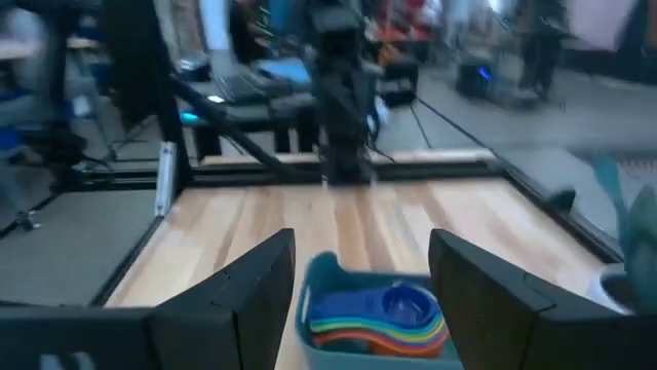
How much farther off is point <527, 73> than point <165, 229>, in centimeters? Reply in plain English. Depth difference is 345.5cm.
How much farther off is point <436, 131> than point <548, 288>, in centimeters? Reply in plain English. Depth difference is 312.1cm.
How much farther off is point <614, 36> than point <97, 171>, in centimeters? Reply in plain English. Depth difference is 285.4cm.
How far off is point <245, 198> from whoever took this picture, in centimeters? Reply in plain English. Somewhere near 69.4cm.
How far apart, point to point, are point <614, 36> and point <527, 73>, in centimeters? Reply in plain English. I'd say 86.5cm.
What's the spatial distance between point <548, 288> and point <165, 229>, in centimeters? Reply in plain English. Straight line: 63.3cm.
